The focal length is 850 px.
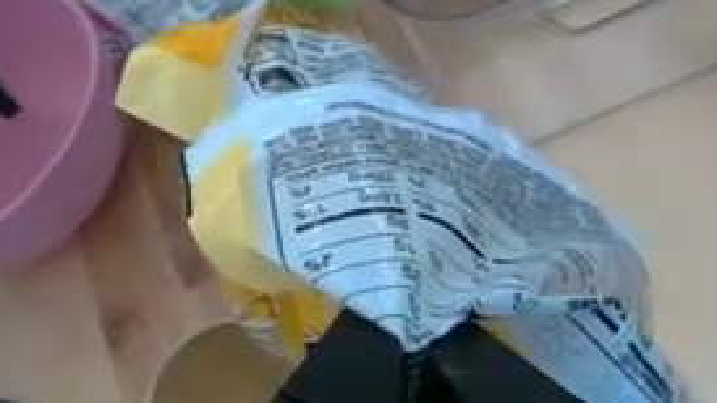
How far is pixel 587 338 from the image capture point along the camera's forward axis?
0.114 meters

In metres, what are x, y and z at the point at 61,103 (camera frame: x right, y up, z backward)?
(-0.155, 0.051, -0.436)

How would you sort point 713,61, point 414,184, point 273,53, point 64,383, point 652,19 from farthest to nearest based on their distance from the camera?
1. point 64,383
2. point 713,61
3. point 652,19
4. point 273,53
5. point 414,184

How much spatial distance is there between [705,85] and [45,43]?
313 mm

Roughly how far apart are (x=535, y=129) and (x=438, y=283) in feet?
0.936

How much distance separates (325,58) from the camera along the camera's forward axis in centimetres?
13.2

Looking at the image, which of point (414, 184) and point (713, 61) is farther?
point (713, 61)

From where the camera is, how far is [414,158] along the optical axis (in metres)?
0.112

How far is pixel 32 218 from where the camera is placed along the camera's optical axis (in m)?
0.365

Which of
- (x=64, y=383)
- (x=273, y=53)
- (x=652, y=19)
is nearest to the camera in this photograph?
(x=273, y=53)

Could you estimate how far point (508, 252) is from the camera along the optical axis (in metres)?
0.110

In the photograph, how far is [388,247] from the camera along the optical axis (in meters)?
0.099

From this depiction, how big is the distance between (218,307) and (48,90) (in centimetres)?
15.5

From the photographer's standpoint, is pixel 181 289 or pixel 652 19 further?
pixel 181 289

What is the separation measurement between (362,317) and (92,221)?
1.180 feet

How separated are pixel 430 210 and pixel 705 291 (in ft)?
0.816

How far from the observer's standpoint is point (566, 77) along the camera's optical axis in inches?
13.02

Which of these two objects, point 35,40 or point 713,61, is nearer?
point 713,61

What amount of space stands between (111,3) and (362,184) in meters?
0.381

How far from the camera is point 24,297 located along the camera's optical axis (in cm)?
41.8

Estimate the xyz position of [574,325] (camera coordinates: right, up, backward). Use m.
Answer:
(0.028, -0.016, -0.113)

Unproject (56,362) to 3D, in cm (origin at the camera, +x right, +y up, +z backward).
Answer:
(-14.2, -7.5, -39.4)

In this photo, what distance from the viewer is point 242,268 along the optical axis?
0.357 ft
